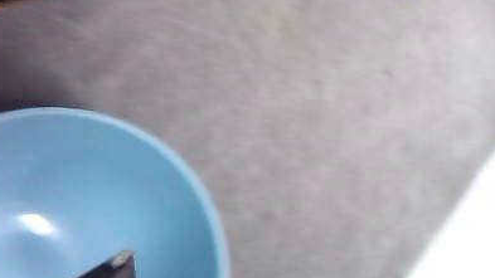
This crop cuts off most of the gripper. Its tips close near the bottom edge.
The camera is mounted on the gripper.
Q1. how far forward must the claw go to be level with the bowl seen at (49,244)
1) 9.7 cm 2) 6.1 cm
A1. 1

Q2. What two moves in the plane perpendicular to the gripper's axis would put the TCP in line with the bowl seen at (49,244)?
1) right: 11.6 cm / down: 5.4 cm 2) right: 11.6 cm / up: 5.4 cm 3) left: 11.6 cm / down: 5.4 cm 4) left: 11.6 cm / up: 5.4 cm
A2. 3

